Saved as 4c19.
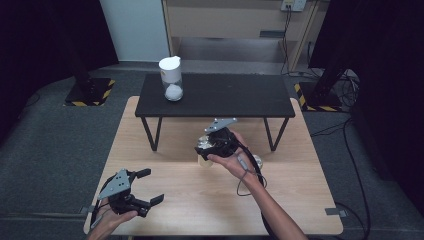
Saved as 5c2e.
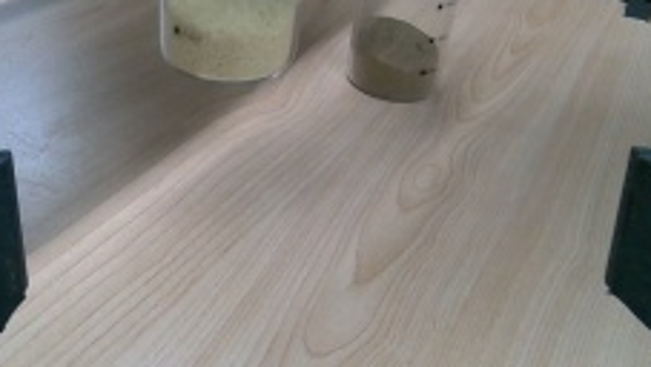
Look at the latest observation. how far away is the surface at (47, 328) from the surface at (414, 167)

0.257 metres

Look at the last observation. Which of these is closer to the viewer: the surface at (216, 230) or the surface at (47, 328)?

The surface at (47, 328)

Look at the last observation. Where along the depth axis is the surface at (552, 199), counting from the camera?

0.431 metres

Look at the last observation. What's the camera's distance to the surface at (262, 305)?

0.322 metres

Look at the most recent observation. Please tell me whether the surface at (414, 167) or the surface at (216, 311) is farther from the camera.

The surface at (414, 167)

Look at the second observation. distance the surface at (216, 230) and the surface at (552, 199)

0.222 metres

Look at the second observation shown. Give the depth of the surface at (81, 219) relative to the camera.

0.350 metres

